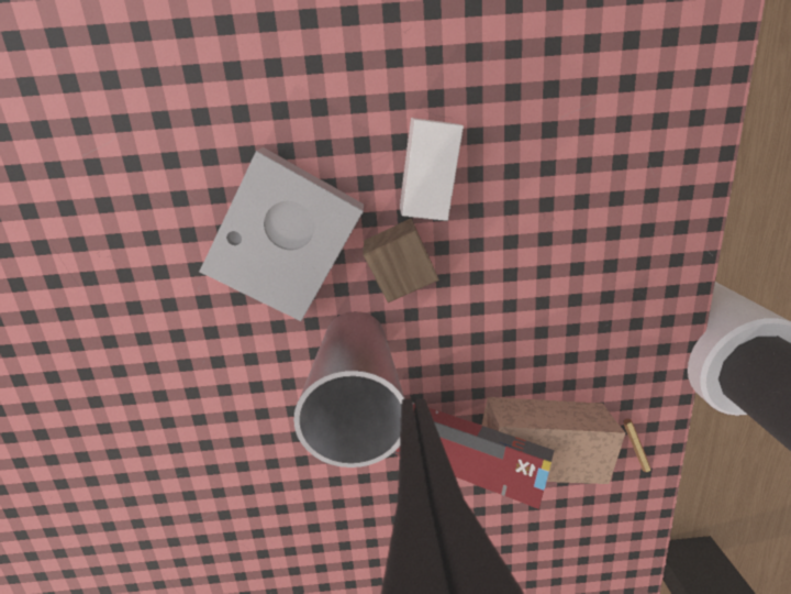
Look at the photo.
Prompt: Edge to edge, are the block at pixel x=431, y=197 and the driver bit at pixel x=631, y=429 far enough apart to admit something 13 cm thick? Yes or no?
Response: Yes.

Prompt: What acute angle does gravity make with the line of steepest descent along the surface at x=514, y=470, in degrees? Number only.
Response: 62

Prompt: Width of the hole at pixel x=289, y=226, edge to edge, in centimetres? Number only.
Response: 3

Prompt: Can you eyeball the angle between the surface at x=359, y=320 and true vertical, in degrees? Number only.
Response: 6

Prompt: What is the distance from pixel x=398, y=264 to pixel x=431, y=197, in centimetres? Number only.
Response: 5

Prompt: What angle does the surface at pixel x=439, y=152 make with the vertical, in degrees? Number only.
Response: 90

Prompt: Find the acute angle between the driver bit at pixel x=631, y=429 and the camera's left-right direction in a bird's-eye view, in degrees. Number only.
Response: 63

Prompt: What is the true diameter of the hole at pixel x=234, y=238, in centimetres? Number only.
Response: 1

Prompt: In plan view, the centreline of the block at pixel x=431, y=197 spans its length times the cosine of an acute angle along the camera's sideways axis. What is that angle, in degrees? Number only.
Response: 83

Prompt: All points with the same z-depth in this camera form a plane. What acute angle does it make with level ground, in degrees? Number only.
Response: 22

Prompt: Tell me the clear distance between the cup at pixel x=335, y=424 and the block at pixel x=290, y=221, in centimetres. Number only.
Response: 2

